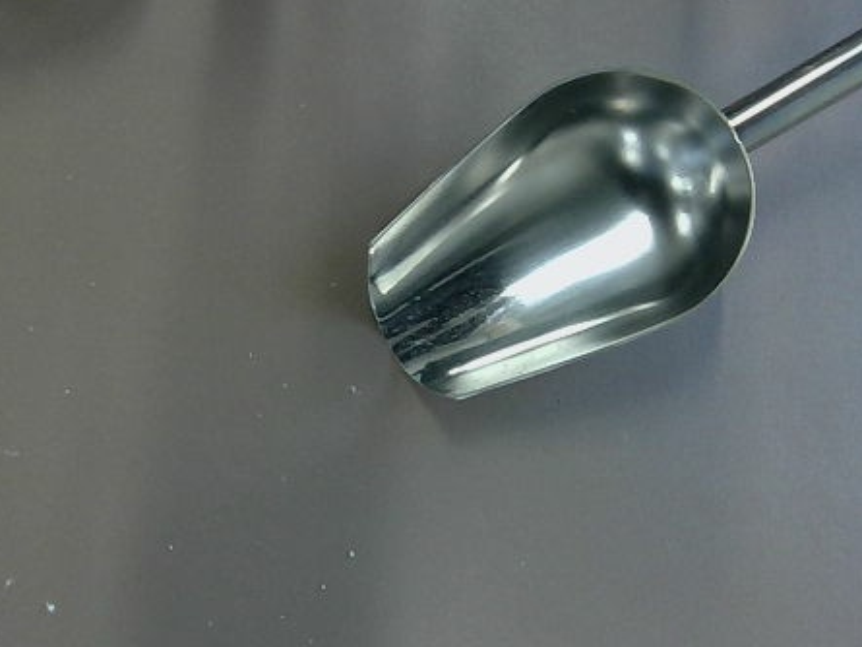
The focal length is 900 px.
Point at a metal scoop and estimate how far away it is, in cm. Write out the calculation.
Location: (599, 214)
Edge pixels: (631, 71), (729, 269)
Span in pixels = sqrt((729 - 631)**2 + (269 - 71)**2) = 221 px
Real span ~ 7.9 cm
Distance from the camera = focal length * real span / span in pixels = 900 * 7.9 / 221 = 32.2 cm
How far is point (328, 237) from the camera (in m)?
0.36
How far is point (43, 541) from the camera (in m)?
0.35
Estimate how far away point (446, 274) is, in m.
0.34
